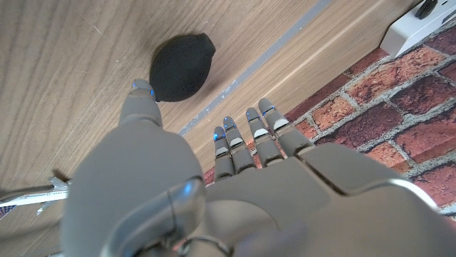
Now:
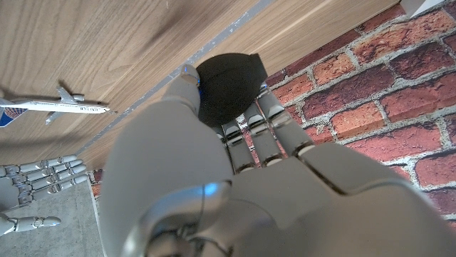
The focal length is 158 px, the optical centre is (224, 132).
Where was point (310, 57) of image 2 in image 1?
[306, 103]
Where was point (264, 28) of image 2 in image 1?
[255, 89]
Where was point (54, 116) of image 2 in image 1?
[47, 205]
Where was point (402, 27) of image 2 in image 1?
[390, 66]
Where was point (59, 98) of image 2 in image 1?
[52, 186]
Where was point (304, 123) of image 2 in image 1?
hidden
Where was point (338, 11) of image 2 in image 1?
[323, 63]
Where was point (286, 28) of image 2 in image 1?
[276, 85]
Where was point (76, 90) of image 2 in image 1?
[71, 175]
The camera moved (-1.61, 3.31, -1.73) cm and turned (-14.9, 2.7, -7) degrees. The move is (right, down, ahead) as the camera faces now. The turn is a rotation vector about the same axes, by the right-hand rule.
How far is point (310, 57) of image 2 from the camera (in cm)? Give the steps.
In image 1: (306, 103)
Lens distortion: small, but non-square pixels can throw off triangulation
Depth ≈ 45.0 cm
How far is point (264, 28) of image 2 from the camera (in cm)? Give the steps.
In image 1: (255, 89)
Lens distortion: small, but non-square pixels can throw off triangulation
Depth ≈ 30.1 cm
